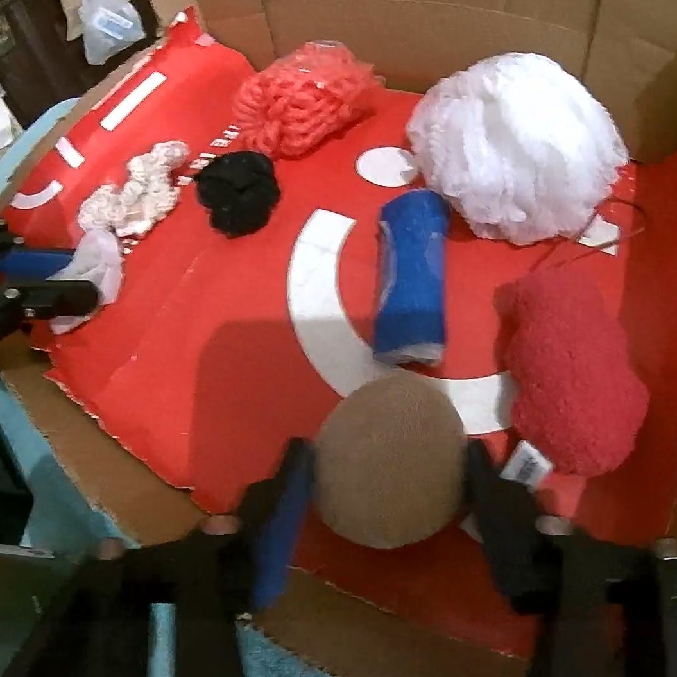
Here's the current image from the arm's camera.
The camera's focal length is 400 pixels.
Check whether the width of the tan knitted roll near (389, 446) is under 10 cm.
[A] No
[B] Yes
B
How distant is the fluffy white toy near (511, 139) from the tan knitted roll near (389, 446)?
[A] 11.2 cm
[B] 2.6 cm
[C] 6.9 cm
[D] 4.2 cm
A
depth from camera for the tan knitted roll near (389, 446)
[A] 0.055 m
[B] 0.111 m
B
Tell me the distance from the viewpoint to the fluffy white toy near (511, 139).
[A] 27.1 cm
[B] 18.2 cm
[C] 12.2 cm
C
